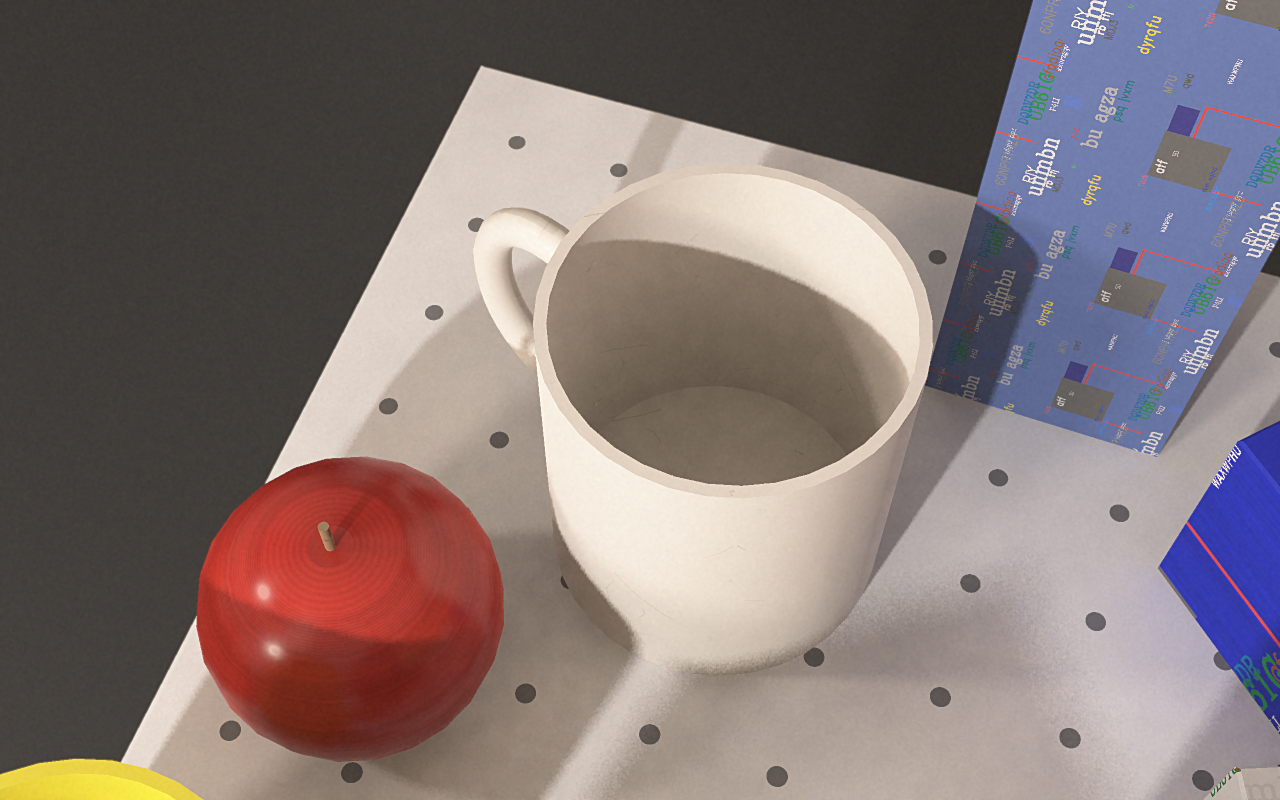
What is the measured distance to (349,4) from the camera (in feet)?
4.567

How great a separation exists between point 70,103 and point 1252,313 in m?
1.074

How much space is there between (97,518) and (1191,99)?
0.941 m

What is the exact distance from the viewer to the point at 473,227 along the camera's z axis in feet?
1.695

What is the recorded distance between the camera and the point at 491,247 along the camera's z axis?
423 millimetres

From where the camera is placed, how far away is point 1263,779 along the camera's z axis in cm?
35.3

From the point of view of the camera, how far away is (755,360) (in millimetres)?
468

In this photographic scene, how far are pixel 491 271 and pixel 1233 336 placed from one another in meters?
0.224

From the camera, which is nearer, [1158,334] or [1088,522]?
[1158,334]

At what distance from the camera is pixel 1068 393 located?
1.523 ft

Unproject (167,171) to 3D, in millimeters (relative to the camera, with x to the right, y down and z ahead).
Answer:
(-368, -178, 1302)

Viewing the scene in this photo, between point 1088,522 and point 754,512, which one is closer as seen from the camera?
point 754,512

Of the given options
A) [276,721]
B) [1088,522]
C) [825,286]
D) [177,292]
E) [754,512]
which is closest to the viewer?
[754,512]

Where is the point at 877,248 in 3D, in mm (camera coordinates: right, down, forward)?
(56, -36, 393)

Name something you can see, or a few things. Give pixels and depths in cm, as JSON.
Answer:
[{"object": "mug", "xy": [721, 387], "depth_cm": 48.2}]

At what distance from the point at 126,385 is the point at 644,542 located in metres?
0.900

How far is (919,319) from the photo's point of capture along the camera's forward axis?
377mm

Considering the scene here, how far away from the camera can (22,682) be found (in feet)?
3.567
